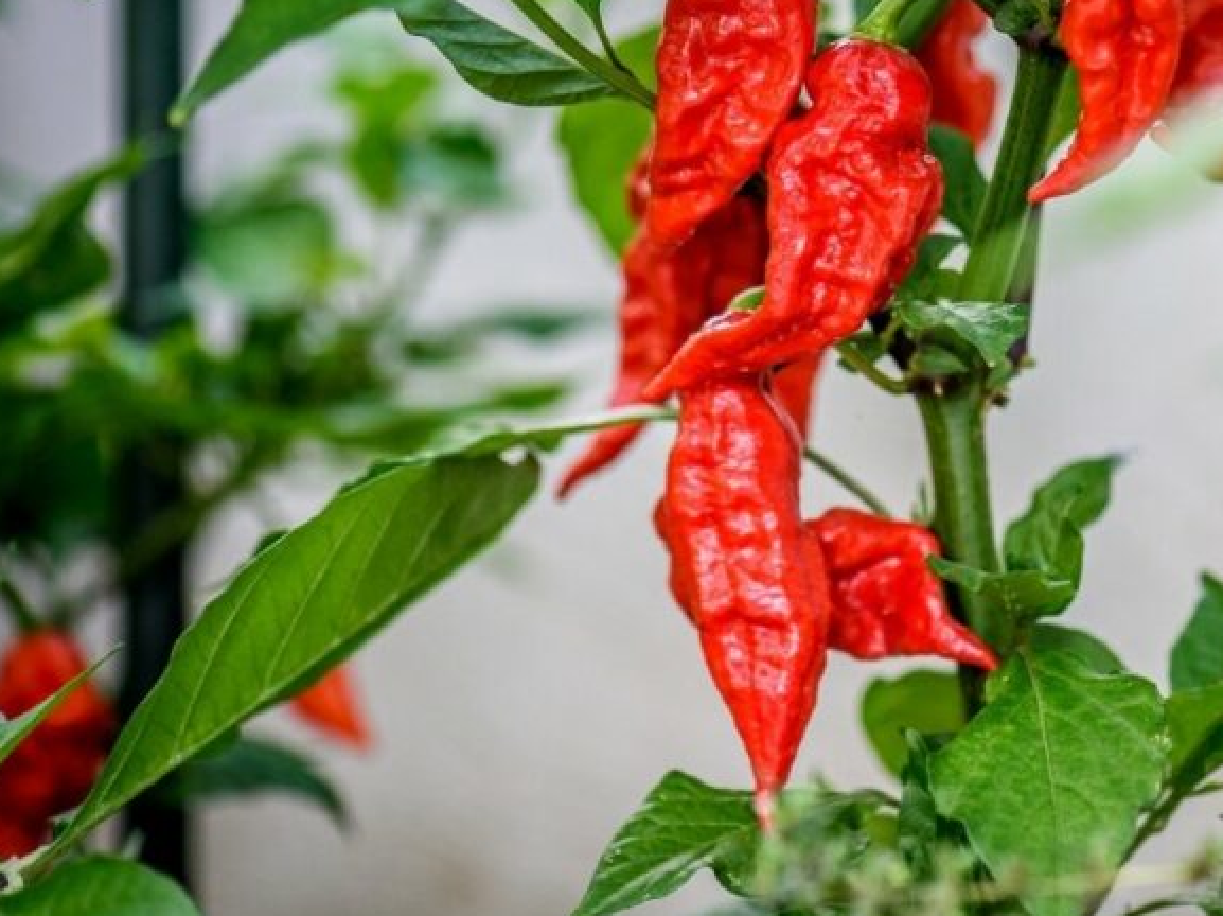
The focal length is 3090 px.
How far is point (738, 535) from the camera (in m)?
0.482
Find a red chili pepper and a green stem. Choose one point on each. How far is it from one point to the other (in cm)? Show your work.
Red chili pepper: at (747, 569), depth ≈ 48.1 cm
Green stem: at (963, 507), depth ≈ 50.1 cm
Difference in the image plane ≈ 3.4 cm
Depth difference = 50.1 - 48.1 = 2.0 cm
Total distance = sqrt(difference in the image plane^2 + depth difference^2) = sqrt(3.4^2 + 2.0^2) = 3.9 cm
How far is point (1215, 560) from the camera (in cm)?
73.1
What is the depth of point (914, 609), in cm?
48.7
